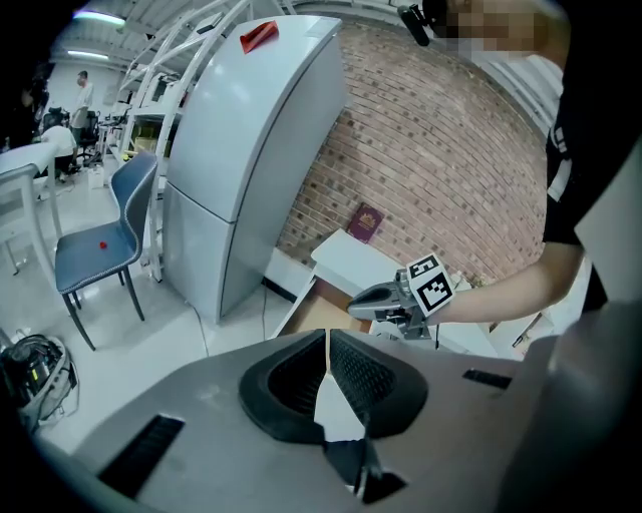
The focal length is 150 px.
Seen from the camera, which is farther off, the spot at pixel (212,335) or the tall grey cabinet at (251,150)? The spot at pixel (212,335) is the more distant one.
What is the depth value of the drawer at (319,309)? That's 610 millimetres.
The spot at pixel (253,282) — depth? It's about 1029 millimetres away.
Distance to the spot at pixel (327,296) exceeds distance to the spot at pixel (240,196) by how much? Approximately 184 millimetres.
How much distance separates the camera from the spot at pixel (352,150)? Around 815 millimetres.
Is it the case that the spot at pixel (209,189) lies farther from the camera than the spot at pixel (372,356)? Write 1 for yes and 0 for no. 1
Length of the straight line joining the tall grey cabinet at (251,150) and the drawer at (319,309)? Just about 617 millimetres.
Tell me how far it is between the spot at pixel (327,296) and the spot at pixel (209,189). Roughly 627 millimetres in a straight line.
